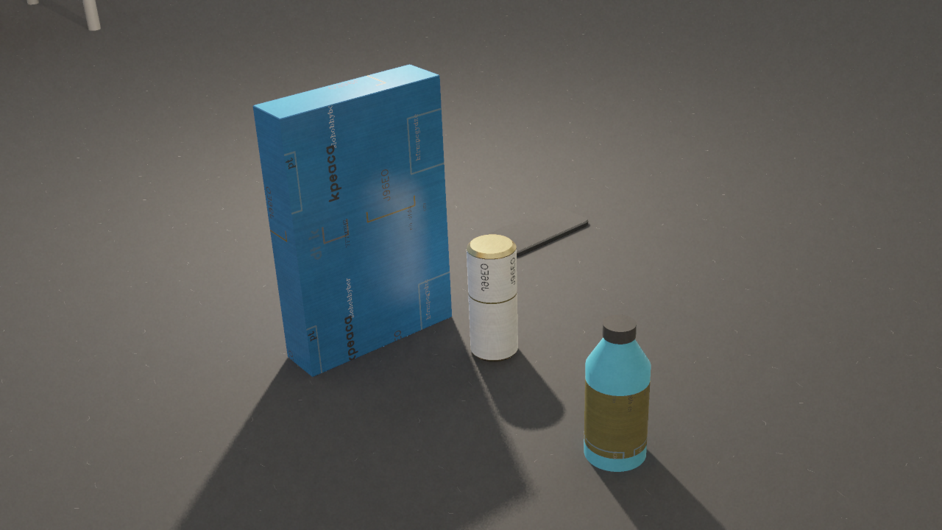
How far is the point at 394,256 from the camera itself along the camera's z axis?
45.31 inches

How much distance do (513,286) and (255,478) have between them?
33.2 cm

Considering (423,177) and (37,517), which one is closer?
(37,517)

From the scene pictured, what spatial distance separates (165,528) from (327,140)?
397 millimetres

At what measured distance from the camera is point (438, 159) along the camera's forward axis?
1.142 metres

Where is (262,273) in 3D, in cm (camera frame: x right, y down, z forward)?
(-27.0, 1.1, 135.6)

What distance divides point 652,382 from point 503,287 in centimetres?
18.6

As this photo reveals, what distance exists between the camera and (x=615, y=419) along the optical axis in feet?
3.125

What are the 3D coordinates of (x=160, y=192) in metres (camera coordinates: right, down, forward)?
(-0.474, -0.111, 1.602)

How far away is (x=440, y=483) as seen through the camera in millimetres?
974

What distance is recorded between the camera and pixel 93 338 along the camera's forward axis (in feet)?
4.023

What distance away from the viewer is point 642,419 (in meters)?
0.962

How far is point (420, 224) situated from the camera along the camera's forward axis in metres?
1.159

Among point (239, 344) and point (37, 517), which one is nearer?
point (37, 517)

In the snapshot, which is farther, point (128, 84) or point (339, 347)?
point (128, 84)

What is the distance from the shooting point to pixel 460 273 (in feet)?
4.386

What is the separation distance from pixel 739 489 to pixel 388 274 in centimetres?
43.8
